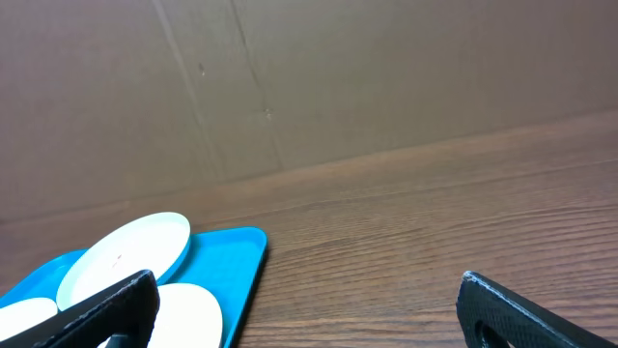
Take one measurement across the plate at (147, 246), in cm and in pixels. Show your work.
True size: about 18.4 cm
Edges: (66, 273), (188, 240)
Apparent size = sqrt((188 - 66)^2 + (273 - 240)^2) = 126 px
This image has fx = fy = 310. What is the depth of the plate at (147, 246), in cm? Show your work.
Depth = focal length * true size / apparent size = 310 * 18.4 / 126 = 45.3 cm
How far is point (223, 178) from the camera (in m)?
0.70
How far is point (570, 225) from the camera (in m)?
0.33
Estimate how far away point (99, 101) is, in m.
0.66
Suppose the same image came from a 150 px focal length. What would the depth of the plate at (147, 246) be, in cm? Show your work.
Depth = focal length * true size / apparent size = 150 * 18.4 / 126 = 21.9 cm
